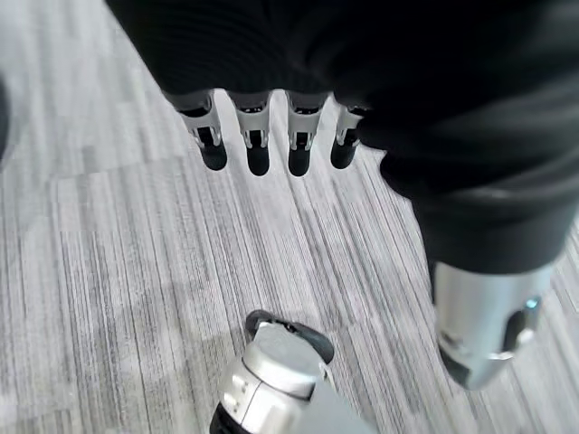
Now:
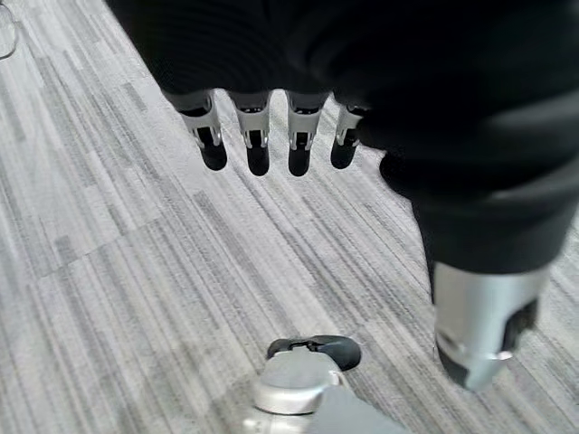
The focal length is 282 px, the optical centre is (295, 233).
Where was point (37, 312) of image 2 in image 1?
[51, 209]
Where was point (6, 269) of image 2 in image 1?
[33, 160]
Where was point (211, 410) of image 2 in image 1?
[179, 349]
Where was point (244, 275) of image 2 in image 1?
[248, 238]
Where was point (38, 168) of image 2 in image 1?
[85, 68]
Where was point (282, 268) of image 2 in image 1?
[286, 243]
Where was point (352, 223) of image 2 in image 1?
[371, 222]
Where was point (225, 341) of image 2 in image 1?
[211, 294]
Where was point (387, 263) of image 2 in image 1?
[391, 274]
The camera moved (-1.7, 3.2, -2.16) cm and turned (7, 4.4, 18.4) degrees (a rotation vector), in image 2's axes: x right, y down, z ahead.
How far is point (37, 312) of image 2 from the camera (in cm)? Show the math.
Same point in image 1: (51, 209)
Lens distortion: small
Corrected for the turn = (51, 209) rotated by (-7, -4.4, -18.4) degrees = (18, 331)
Shift in x = 18 − 37 = -19 px
Pixels from centre = 18 − 295 = -277 px
Depth = (focal length × move right − pixels from centre × move ahead) / shift = (282 × (-1.7) − (-277) × (-2.16)) / (-19) = (-479.4 − 598.32) / (-19) = -1077.72 / (-19) = 56.7 cm
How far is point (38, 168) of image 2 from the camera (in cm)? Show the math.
Same point in image 1: (85, 68)
Lens distortion: small
Corrected for the turn = (85, 68) rotated by (-7, -4.4, -18.4) degrees = (23, 179)
Shift in x = 23 − 38 = -15 px
Pixels from centre = 23 − 295 = -272 px
Depth = (focal length × move right − pixels from centre × move ahead) / shift = (282 × (-1.7) − (-272) × (-2.16)) / (-15) = (-479.4 − 587.52) / (-15) = -1066.92 / (-15) = 71.1 cm
